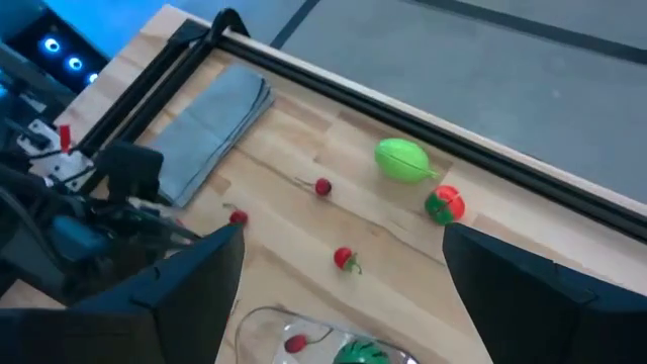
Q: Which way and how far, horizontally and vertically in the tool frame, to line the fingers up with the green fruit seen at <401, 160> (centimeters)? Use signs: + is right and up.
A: +8.4, -6.0
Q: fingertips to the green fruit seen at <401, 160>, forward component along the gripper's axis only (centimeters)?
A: 28.2
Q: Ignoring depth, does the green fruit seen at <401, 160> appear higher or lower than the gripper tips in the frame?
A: higher
